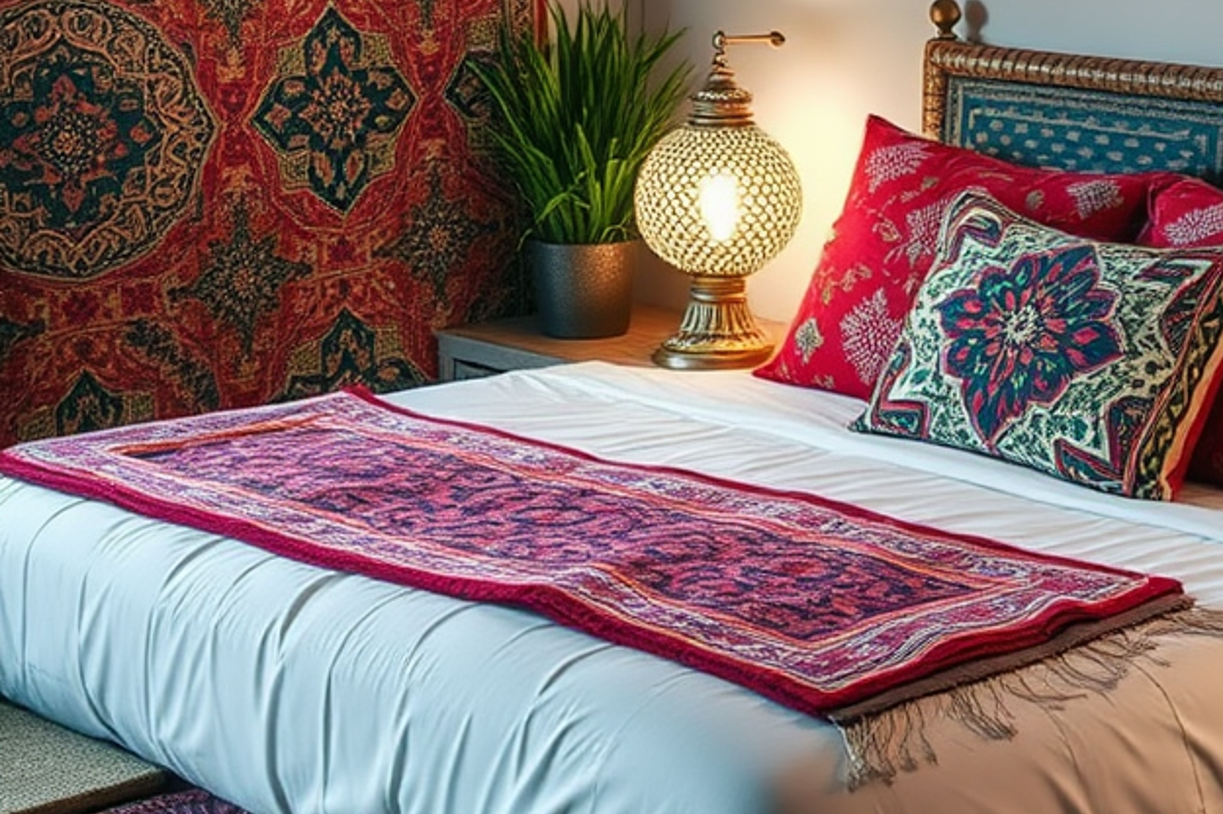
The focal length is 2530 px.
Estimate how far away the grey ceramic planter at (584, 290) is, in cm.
466.4
